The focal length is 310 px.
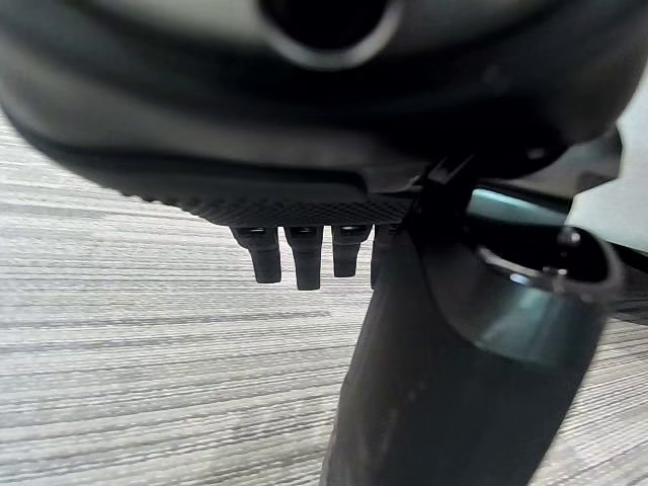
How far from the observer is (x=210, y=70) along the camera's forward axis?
0.044 metres

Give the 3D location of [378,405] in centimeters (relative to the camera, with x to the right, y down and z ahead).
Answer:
(1.0, 3.7, 7.6)

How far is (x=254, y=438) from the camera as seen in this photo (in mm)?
260

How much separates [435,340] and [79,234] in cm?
55.5

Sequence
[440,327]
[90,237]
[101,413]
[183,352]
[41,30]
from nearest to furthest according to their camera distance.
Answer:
1. [41,30]
2. [440,327]
3. [101,413]
4. [183,352]
5. [90,237]

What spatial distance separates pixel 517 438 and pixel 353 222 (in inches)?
2.46

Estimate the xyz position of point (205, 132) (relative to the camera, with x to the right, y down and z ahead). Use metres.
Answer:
(-0.022, -0.021, 0.052)

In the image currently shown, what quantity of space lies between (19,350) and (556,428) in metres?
0.388

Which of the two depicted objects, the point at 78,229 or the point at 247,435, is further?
the point at 78,229

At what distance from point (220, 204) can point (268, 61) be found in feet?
0.123

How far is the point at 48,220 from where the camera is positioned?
1.490 feet

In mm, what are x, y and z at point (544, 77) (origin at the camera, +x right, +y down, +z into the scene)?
(32, -27, 47)

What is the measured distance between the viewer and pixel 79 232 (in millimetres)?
451

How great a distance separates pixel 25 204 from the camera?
1.552 ft

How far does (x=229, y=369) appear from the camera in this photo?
0.316 metres

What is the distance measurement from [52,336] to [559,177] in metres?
0.400

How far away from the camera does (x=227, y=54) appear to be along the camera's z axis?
0.140ft

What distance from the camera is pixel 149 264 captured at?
0.434 meters

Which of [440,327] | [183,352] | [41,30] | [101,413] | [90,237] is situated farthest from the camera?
[90,237]

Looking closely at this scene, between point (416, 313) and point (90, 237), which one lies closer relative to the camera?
point (416, 313)

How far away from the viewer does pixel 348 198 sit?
70 millimetres

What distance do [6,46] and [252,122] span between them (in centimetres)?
3.2
